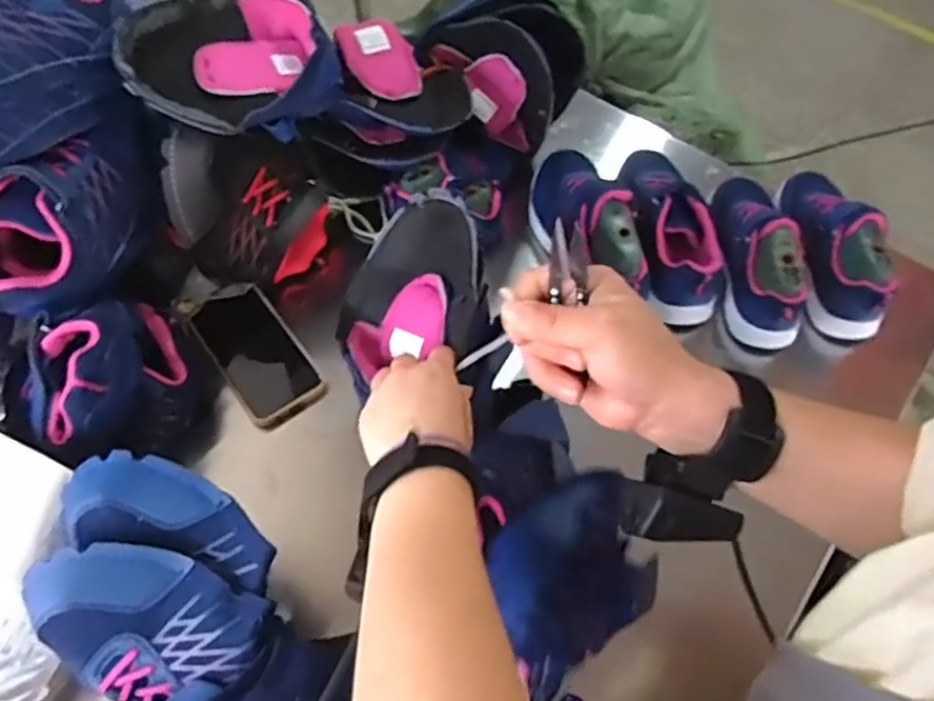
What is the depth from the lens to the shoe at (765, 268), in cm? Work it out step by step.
Opposite edges: (746, 178), (764, 360)
Real span across the line of sight: about 19.2 cm
Span in the image = sqrt((764 - 746)^2 + (360 - 178)^2) = 183 px
Focal length: about 670 px
Distance = focal length * real span / span in the image = 670 * 19.2 / 183 = 70.3 cm
